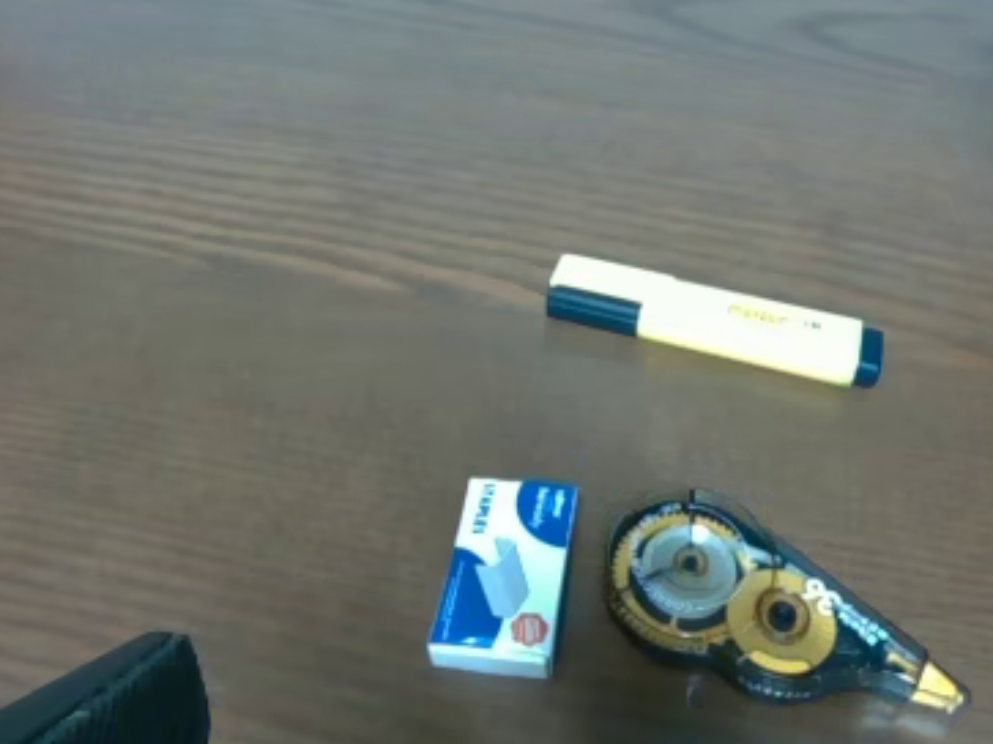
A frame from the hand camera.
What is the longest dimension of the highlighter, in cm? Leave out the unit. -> 11.7
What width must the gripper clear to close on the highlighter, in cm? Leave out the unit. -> 2.4
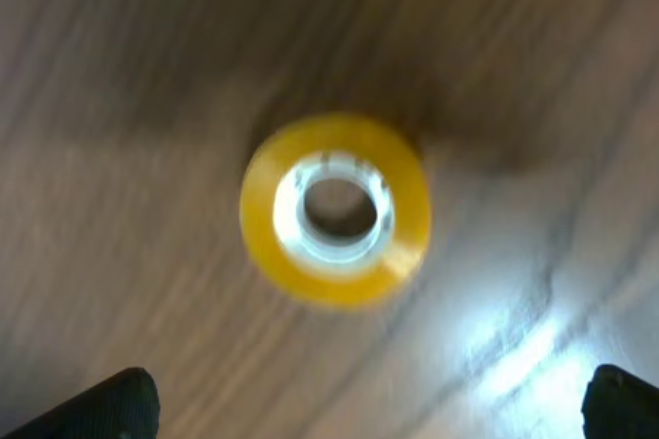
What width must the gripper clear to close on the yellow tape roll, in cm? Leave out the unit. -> 5.5
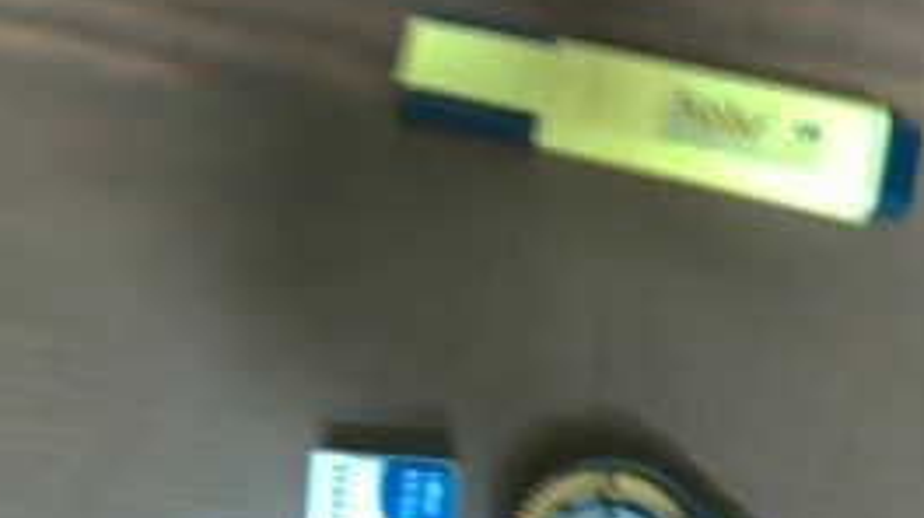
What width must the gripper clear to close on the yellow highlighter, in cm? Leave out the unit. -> 2.6
